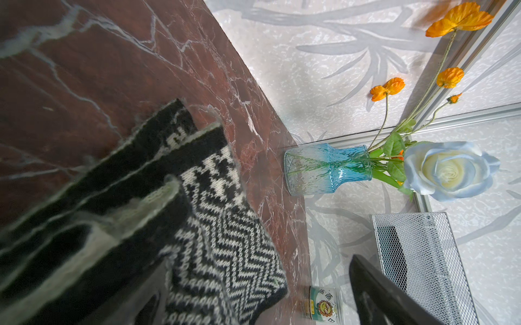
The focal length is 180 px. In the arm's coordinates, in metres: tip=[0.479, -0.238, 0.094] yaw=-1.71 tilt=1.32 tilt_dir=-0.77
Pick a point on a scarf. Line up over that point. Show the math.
Scarf: at (219, 253)
Spot straight below the gripper: (188, 262)
Error right in the picture ≈ 0.049 m
Error up in the picture ≈ 0.005 m
Picture right, in the arm's axes = (cos(yaw), sin(yaw)) = (cos(-1.71), sin(-1.71)) = (-0.139, -0.990)
Picture up, in the arm's axes = (-sin(yaw), cos(yaw)) = (0.990, -0.139)
Move = error right × picture right + error up × picture up = 0.049 × (-0.139, -0.990) + 0.005 × (0.990, -0.139) = (-0.002, -0.049) m
Goal = tip + move = (0.479, -0.238) + (-0.002, -0.049) = (0.477, -0.287) m
Length of the move = √((-0.002)² + (-0.049)²) = 0.049 m
Lined up before moving (within 0.02 m)? 0.049 ≥ 0.02, so no
